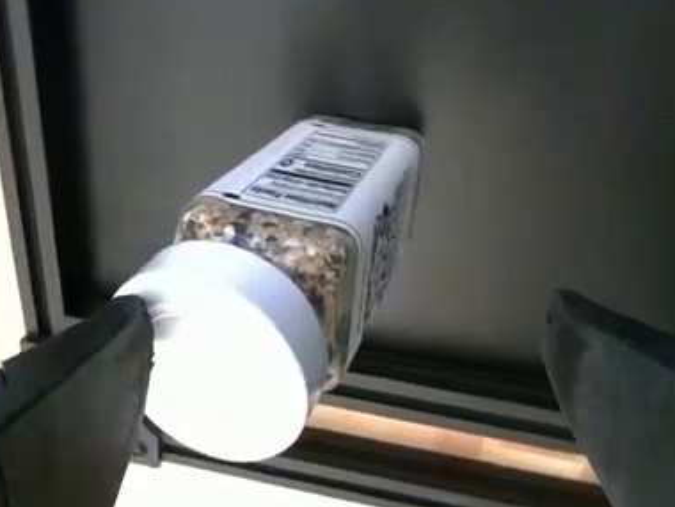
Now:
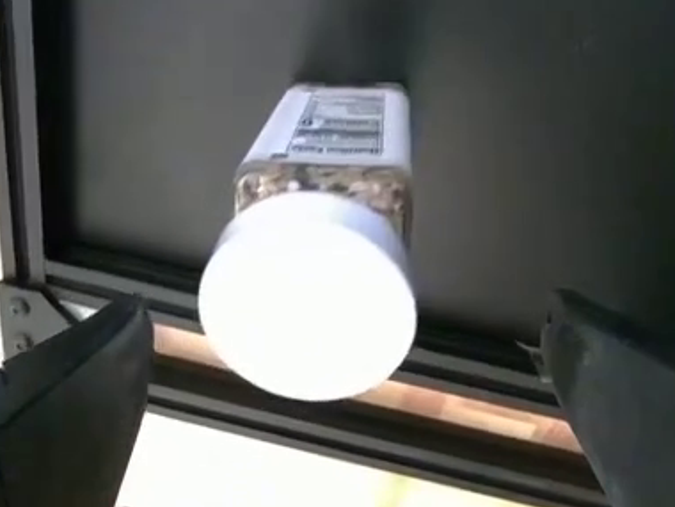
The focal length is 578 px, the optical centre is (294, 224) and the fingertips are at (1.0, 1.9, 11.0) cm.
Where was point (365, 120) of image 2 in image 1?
[348, 168]
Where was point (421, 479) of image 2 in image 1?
out of view
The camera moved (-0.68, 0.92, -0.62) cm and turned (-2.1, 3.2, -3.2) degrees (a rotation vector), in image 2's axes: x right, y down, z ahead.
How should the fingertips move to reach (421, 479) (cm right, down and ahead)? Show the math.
Same point in image 1: out of view, so can't triangulate
Depth by eye ≈ 28.8 cm
Right of the camera = (x − centre x) × depth / focal length = (421 − 294) × 28.8 / 578 = 6.3 cm
Down from the camera = (y − centre y) × depth / focal length = (479 − 224) × 28.8 / 578 = 12.7 cm
Offset = (right, down, depth) − fingertips = (6.3, 12.7, 28.8) − (1.0, 1.9, 11.0) = (5.3, 10.8, 17.8) cm
If I closed now, would that point be between the fingertips? no
